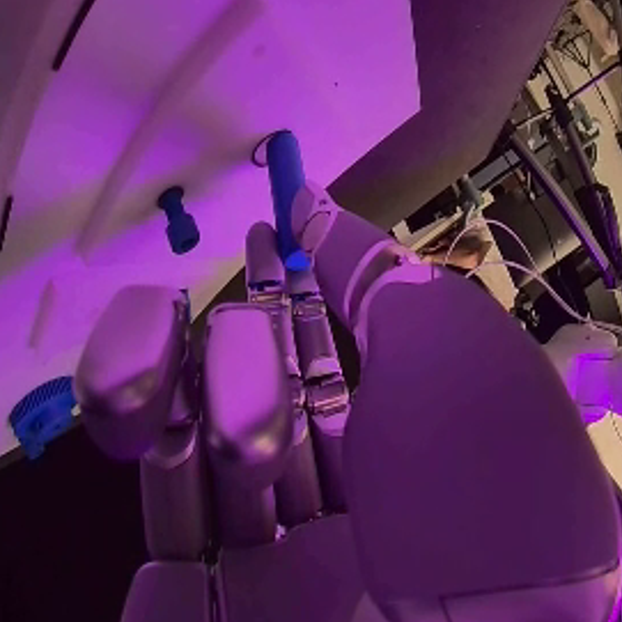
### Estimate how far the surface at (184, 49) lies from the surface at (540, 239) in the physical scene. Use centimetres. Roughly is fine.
148

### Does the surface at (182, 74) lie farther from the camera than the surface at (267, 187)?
no

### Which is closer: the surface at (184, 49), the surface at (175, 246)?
surface at (184, 49)

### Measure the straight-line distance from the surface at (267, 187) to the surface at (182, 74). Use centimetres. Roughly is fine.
10

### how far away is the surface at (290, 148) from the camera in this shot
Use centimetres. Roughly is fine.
14

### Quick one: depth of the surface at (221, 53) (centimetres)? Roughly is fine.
9

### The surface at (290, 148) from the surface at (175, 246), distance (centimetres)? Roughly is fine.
6

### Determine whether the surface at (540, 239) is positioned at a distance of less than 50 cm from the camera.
no

